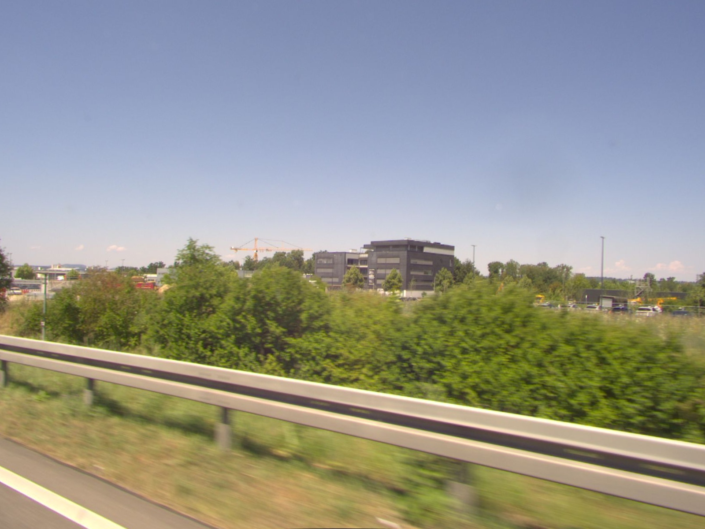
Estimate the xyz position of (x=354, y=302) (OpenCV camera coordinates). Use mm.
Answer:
(76, 1330, 15813)

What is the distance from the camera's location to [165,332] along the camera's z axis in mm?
19581

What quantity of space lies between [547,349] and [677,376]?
2.92 metres

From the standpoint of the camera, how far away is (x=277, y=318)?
16.7 m

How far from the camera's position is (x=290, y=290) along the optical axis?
659 inches

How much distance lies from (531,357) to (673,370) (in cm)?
311

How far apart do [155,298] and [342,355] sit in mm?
13827

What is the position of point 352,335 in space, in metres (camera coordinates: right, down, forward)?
(-0.02, 2.44, 15.38)

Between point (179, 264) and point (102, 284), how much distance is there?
509 cm

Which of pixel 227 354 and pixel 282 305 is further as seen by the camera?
pixel 227 354

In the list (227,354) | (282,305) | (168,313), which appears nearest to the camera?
(282,305)

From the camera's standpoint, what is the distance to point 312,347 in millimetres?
15874

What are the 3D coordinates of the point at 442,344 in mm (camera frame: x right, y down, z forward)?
(2774, 2380, 13511)

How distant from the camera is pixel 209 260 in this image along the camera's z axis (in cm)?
2083

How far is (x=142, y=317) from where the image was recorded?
22.3 metres

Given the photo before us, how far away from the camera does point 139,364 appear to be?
20.9m

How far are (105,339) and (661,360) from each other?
2471 centimetres

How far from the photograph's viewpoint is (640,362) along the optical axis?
1085 centimetres

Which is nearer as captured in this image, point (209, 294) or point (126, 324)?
point (209, 294)

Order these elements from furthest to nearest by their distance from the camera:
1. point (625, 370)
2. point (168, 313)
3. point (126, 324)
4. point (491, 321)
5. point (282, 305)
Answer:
point (126, 324) > point (168, 313) > point (282, 305) > point (491, 321) > point (625, 370)

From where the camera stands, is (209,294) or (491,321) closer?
(491,321)

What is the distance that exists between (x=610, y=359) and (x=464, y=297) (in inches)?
171

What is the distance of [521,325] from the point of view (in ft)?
42.6
